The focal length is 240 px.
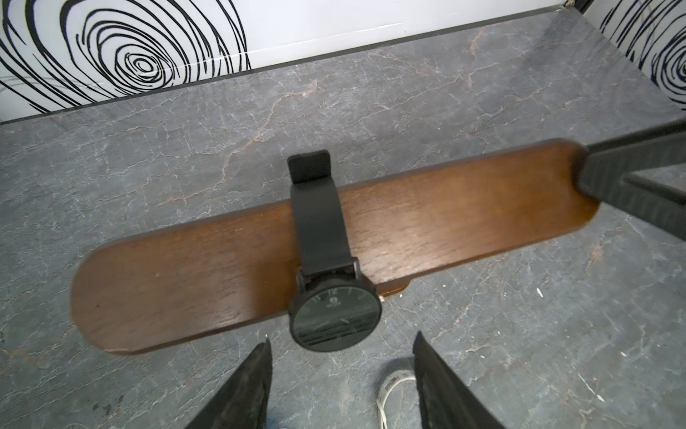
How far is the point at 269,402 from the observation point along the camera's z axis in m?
0.211

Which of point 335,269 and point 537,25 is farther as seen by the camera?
point 537,25

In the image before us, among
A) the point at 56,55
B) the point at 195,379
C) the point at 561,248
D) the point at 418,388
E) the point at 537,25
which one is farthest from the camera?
the point at 537,25

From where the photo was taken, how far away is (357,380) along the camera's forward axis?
0.218 m

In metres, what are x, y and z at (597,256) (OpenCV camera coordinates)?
(0.283, 0.041, 0.263)

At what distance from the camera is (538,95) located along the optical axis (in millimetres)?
351

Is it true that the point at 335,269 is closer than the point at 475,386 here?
Yes

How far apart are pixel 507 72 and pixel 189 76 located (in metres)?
0.494

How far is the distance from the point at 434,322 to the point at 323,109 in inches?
11.17

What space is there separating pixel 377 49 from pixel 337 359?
41.4 centimetres

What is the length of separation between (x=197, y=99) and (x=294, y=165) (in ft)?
1.056

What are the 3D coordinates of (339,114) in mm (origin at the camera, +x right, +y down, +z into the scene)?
(-1, -133, 333)

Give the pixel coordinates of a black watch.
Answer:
(334, 315)

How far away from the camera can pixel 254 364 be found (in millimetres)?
78

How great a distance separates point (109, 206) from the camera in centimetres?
27.9

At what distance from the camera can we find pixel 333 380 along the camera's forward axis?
0.714 feet

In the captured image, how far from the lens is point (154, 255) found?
0.100 m

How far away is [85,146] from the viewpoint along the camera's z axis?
1.013 feet
